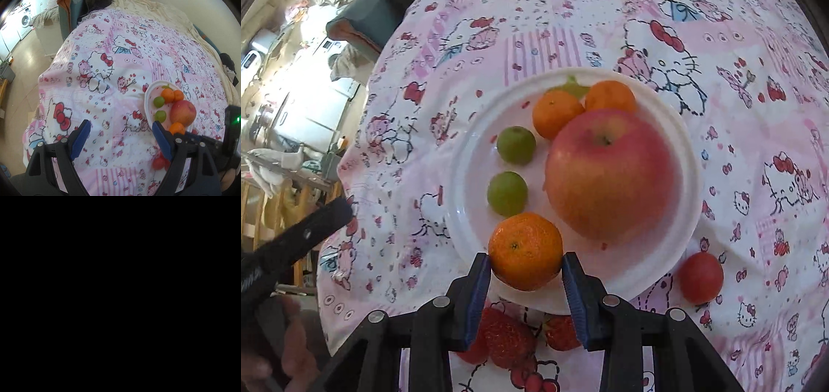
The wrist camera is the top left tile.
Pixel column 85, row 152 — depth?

14.6 cm

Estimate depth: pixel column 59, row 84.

18.6 cm

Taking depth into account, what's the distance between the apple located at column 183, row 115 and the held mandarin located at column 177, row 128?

4.1 cm

